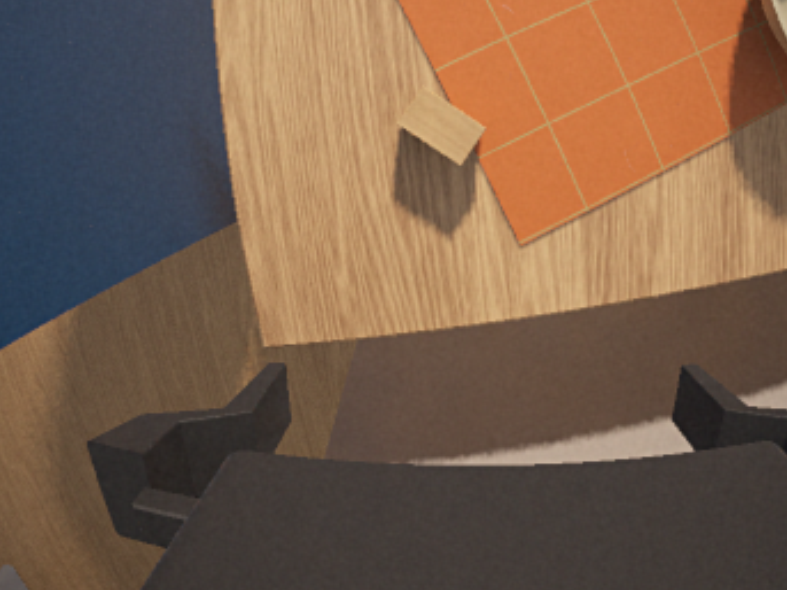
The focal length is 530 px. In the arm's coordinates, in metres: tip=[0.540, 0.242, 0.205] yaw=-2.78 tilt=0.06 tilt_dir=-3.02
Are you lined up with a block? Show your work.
Block: at (441, 125)
Where the gripper would land: (453, 267)
Gap right in the image ≈ -0.008 m
Gap up in the image ≈ 0.066 m
Image right, in the arm's axes = (cos(yaw), sin(yaw)) = (cos(-2.78), sin(-2.78)) = (-0.935, -0.354)
Image up, in the arm's axes = (-sin(yaw), cos(yaw)) = (0.354, -0.935)
Move = gap right * image right + gap up * image up = -0.008 * (-0.935, -0.354) + 0.066 * (0.354, -0.935) = (0.031, -0.059) m
Target = tip + move = (0.540, 0.242) + (0.031, -0.059) = (0.571, 0.183) m
Length of the move = sqrt(0.031^2 + (-0.059)^2) = 0.067 m
Lined up (within 0.02 m)? 0.067 >= 0.02, so no
